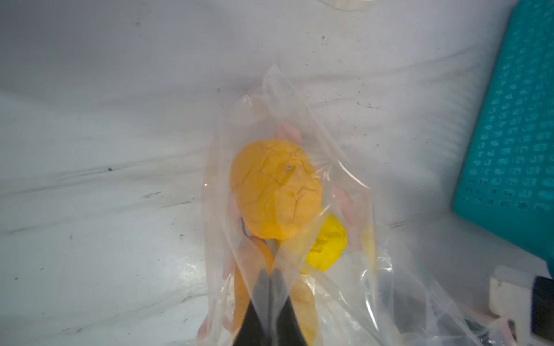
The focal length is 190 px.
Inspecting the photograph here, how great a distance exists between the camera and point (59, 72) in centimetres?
17.8

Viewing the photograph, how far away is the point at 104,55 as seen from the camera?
0.184m

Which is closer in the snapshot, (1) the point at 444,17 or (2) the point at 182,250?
(2) the point at 182,250

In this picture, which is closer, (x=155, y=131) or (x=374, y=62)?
(x=155, y=131)

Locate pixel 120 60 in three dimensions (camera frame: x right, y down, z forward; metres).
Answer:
(-0.146, -0.098, 0.186)

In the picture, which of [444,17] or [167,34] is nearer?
[167,34]

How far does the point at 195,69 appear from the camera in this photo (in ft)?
0.644

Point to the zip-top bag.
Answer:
(299, 114)

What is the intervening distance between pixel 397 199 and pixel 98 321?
1.136ft

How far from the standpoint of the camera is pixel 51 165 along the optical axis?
7.09 inches

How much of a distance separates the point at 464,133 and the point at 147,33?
15.06 inches

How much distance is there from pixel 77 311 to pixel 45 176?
126mm

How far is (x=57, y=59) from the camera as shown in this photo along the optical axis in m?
0.178

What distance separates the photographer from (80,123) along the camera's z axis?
0.598 feet

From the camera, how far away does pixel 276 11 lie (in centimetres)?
20.7

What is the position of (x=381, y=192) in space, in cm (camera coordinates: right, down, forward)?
(13.1, 2.5, 23.4)

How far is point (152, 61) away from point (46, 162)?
13.1 centimetres

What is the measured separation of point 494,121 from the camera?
22.6cm
